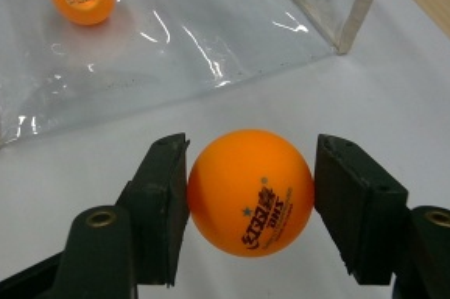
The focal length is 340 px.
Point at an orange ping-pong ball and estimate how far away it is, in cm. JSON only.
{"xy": [249, 192], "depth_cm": 7.6}
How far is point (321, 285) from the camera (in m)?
0.17
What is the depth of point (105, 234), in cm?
6.2
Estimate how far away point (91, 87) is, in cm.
21.0
